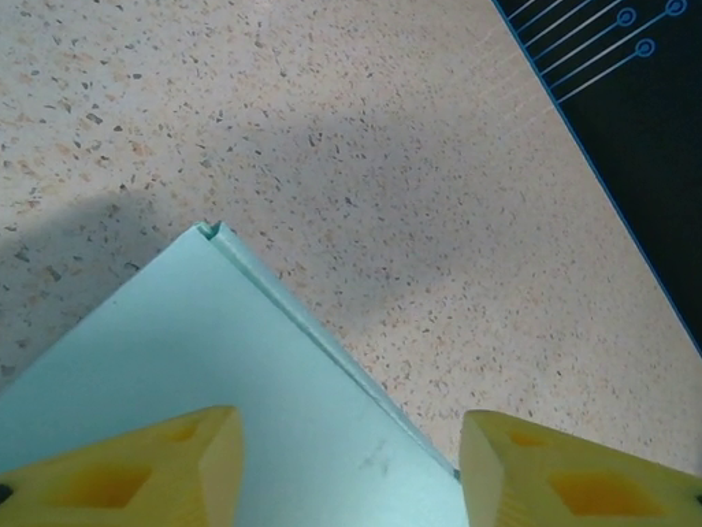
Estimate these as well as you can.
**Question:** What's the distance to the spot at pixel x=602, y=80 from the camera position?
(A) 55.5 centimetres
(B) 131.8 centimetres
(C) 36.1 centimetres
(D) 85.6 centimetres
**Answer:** A

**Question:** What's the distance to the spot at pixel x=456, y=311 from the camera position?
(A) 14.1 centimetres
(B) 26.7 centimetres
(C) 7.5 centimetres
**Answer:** B

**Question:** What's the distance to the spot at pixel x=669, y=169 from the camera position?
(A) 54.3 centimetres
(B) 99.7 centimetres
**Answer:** A

